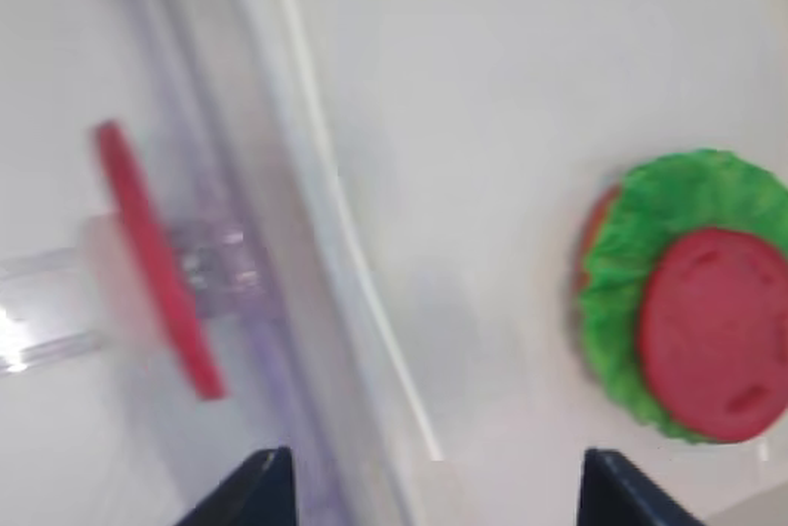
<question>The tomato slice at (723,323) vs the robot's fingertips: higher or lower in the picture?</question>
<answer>The tomato slice at (723,323) is higher in the picture.</answer>
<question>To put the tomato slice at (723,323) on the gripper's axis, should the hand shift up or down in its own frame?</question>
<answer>Shift down.</answer>
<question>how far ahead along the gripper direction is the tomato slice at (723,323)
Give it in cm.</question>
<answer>Roughly 15.9 centimeters ahead of the tips.</answer>
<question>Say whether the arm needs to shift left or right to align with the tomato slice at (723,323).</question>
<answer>I'd say right.</answer>
